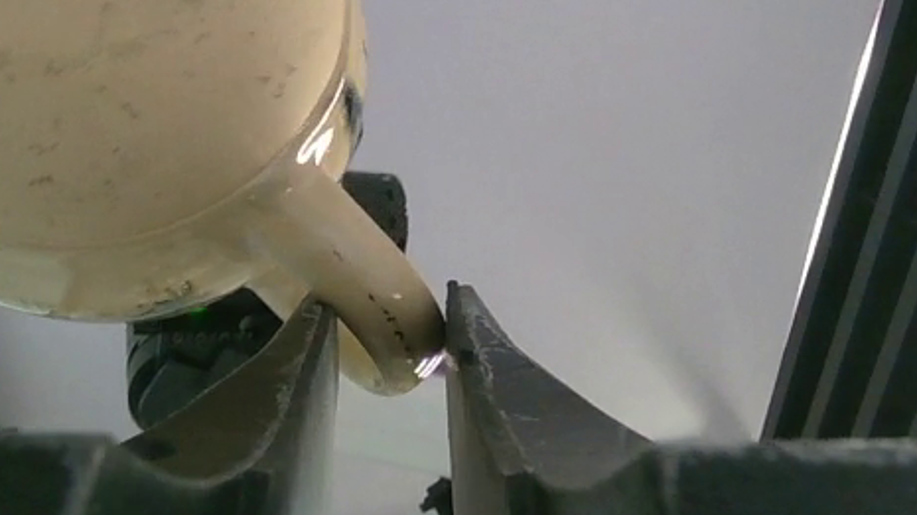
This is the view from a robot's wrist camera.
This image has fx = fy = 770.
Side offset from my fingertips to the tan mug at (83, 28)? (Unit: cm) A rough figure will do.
5 centimeters to the left, approximately.
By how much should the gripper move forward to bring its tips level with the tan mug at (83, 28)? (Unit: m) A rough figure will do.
0.01 meters more.
